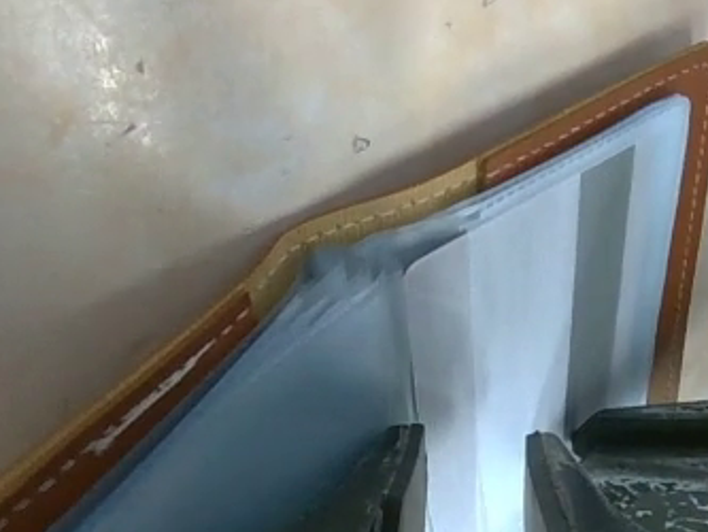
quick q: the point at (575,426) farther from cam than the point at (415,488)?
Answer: yes
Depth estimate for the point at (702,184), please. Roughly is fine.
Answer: about 18 cm
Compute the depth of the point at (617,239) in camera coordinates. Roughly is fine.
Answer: about 16 cm
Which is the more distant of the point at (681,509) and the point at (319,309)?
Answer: the point at (681,509)
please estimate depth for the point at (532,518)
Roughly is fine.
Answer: about 14 cm
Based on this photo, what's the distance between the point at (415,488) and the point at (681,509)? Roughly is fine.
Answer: about 6 cm
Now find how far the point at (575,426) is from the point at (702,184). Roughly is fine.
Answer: about 5 cm
